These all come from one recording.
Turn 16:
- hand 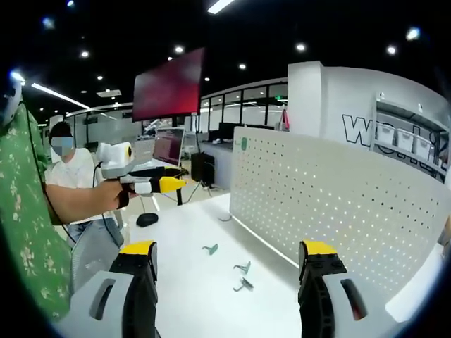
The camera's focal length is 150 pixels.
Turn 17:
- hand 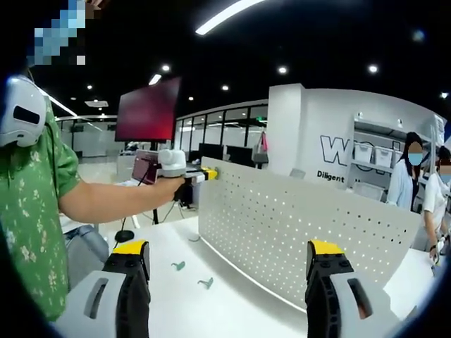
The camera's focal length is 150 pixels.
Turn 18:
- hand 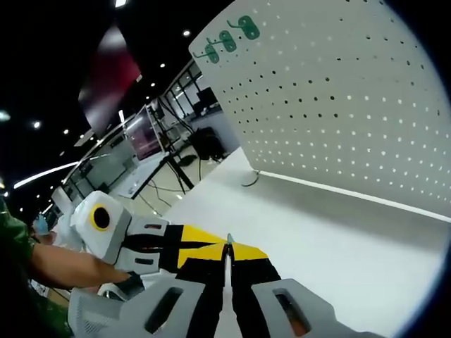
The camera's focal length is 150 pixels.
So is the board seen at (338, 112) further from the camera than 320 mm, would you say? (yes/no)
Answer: no
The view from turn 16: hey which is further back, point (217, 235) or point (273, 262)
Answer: point (217, 235)
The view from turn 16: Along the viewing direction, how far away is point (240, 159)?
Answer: 522 mm
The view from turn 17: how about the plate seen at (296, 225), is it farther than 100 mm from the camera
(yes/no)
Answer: yes
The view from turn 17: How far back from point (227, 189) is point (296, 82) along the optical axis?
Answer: 1905 mm
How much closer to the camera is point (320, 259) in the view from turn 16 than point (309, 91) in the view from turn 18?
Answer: 94 mm
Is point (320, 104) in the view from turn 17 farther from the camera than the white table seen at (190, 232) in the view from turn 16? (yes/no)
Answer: yes
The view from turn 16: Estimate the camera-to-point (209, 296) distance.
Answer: 272 mm
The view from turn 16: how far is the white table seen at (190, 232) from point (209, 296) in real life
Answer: 267 mm
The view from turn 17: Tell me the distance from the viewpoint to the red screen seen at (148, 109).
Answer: 701 mm
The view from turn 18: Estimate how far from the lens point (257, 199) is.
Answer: 328 mm
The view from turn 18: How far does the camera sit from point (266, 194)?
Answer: 325 mm
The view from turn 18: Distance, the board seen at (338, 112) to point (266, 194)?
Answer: 229 mm
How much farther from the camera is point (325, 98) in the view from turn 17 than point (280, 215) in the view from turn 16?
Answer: 1639 mm
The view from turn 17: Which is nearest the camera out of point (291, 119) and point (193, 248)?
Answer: point (193, 248)
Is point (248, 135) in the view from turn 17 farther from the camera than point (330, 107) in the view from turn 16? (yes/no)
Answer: yes
